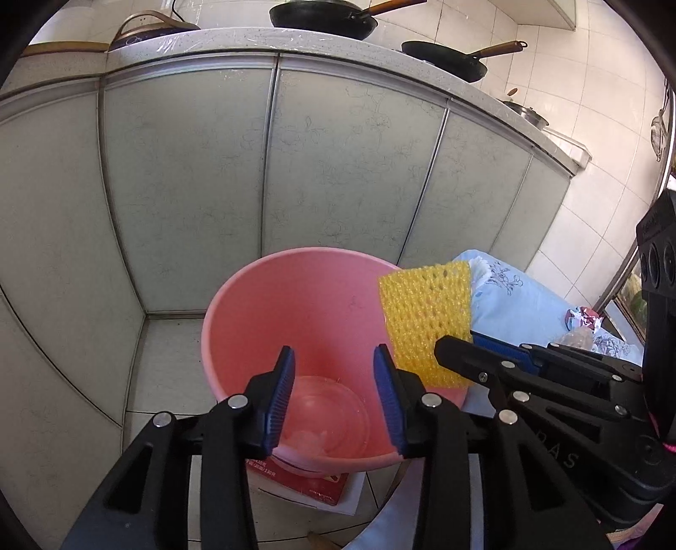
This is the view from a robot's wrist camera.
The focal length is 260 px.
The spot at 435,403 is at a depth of 0.07 m.
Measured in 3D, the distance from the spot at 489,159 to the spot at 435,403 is 0.77 m.
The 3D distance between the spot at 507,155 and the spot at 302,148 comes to 0.60 m.
